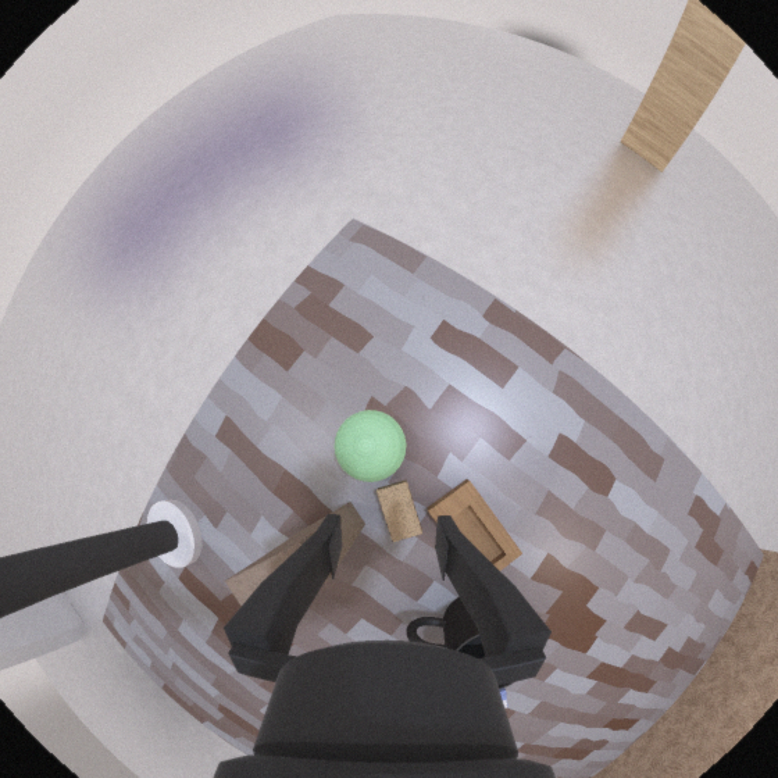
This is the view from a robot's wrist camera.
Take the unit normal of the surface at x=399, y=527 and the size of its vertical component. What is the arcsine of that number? 90 degrees
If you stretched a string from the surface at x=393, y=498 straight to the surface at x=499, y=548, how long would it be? 12.6 centimetres
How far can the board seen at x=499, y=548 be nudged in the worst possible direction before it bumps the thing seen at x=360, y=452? 5.2 centimetres
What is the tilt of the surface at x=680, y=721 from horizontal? 90 degrees
